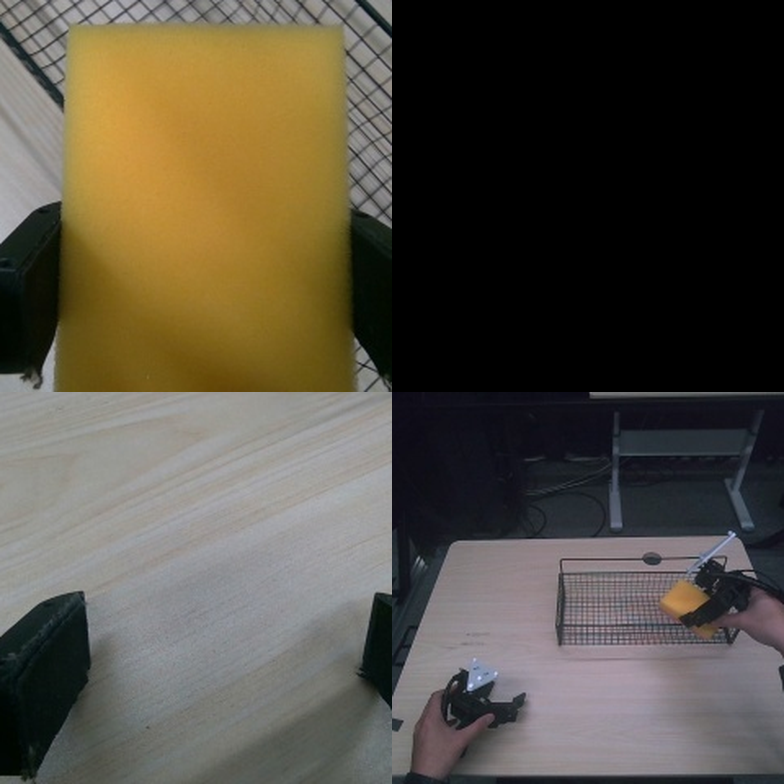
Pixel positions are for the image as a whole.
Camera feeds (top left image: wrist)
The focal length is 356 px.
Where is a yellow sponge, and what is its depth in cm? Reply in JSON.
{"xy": [206, 203], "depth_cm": 7.8}
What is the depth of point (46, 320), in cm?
7.3
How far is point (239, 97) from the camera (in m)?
0.080
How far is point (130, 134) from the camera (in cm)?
7.9
